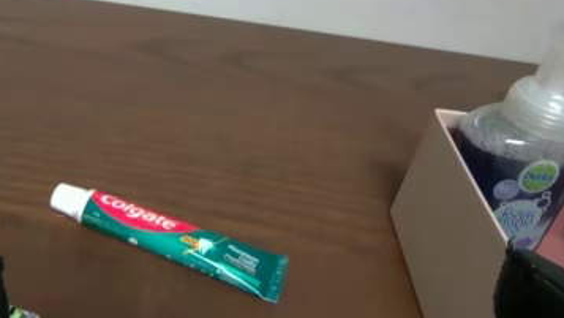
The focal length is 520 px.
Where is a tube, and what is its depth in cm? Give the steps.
Position in the image: (247, 268)
Endpoints: (50, 200), (283, 280)
Size in pixels = sqrt((283 - 50)^2 + (280 - 200)^2) = 246 px
Actual size ≈ 14.7 cm
Depth = focal length * actual size / size in pixels = 520 * 14.7 / 246 = 31.1 cm
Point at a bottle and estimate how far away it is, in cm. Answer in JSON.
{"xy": [525, 146], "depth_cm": 28.4}
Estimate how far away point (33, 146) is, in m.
0.368
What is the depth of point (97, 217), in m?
0.304
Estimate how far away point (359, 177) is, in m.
0.402
